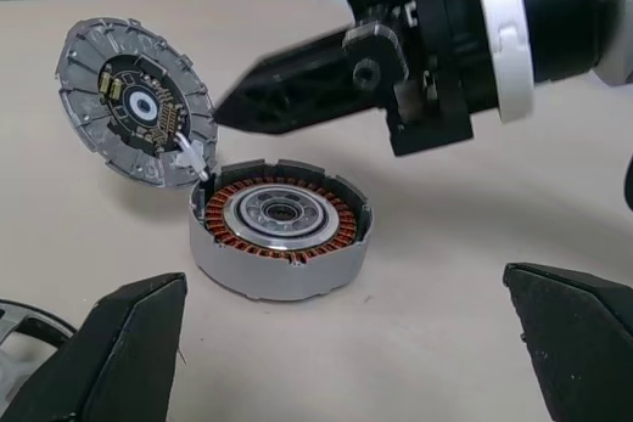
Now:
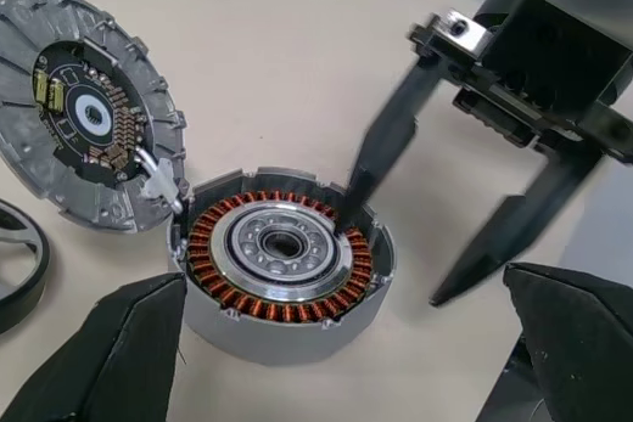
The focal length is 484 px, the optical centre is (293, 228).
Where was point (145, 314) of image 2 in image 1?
on the gripper
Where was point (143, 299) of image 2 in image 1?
on the gripper
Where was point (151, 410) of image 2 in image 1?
on the gripper
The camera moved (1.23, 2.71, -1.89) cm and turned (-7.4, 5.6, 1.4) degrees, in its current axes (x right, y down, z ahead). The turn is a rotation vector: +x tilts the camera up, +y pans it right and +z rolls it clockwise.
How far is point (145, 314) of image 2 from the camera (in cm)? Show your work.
Match in image 1: it moves with the camera, so can't triangulate
Depth by eye: about 7.9 cm
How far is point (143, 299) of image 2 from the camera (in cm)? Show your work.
Match in image 1: it moves with the camera, so can't triangulate
Depth by eye: about 8.0 cm
